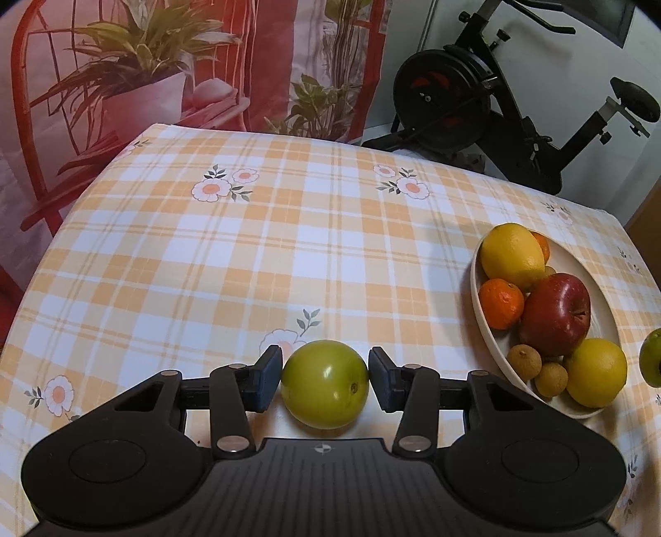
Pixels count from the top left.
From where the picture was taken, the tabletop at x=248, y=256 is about 23.6 cm away.
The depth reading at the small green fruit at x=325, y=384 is 13.4 cm.
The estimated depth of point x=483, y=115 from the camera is 97.5 cm.
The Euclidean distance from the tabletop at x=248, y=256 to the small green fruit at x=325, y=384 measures 13.5 cm.
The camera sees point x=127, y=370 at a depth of 16.7 cm.
